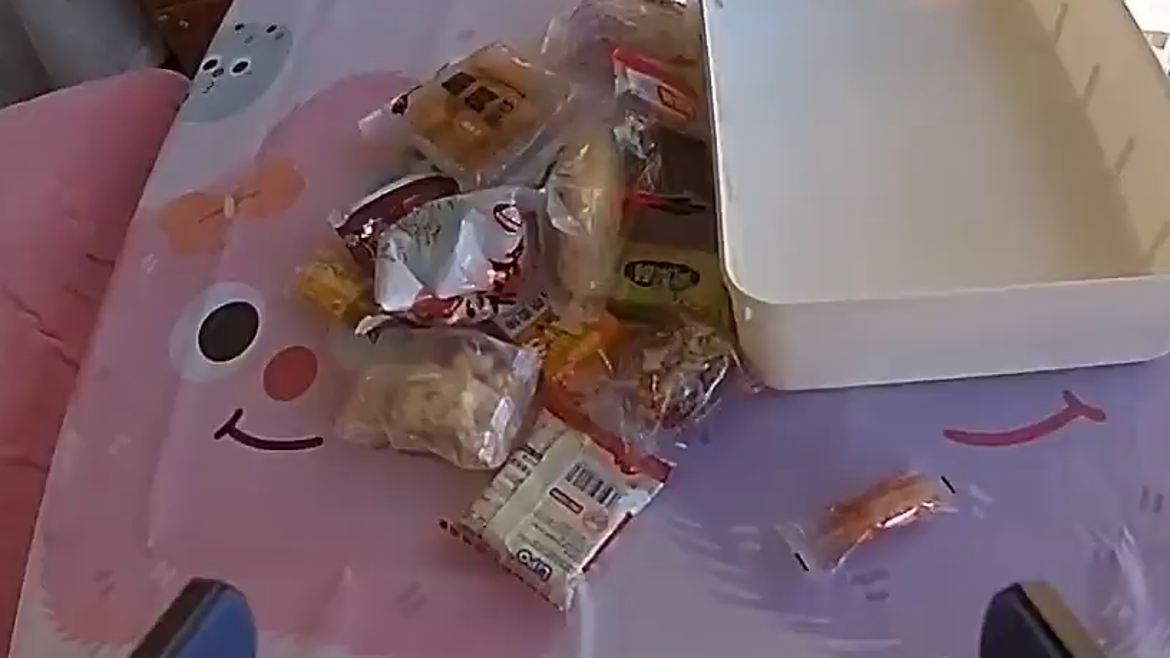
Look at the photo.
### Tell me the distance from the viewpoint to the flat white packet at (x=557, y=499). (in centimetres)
38.4

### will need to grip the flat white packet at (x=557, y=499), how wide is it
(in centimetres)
5.8

